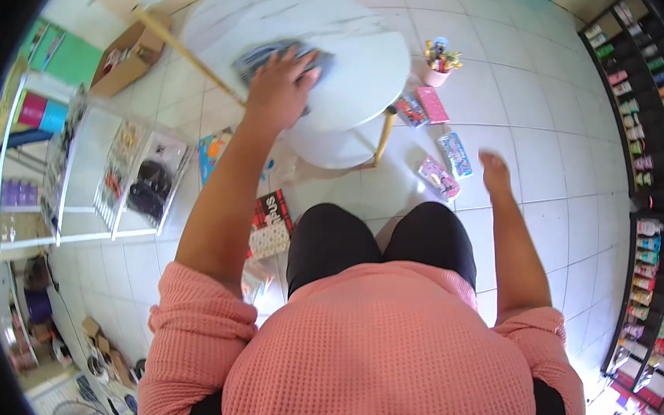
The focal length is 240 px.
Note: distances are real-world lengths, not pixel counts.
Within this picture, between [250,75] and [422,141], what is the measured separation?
571 mm

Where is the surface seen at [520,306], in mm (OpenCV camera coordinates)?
(324, 170, 294)

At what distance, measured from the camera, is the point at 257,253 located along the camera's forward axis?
29.13 inches

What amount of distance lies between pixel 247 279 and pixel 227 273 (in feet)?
1.55

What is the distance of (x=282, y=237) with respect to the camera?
732mm

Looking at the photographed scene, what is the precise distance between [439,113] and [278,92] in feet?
1.99

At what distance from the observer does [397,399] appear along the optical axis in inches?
5.90

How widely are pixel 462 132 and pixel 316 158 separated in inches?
20.76

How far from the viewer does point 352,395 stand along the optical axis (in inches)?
6.32

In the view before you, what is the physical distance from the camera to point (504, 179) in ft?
1.25

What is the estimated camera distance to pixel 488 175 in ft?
1.32

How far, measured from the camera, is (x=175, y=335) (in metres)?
0.18

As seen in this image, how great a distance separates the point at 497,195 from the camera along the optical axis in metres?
0.39

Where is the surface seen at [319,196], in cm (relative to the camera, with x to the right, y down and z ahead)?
(-3.9, -3.7, 77.4)

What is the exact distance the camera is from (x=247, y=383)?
158mm

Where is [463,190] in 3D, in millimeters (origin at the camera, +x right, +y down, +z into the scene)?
(437, -62, 715)

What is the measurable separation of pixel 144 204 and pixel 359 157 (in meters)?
0.84
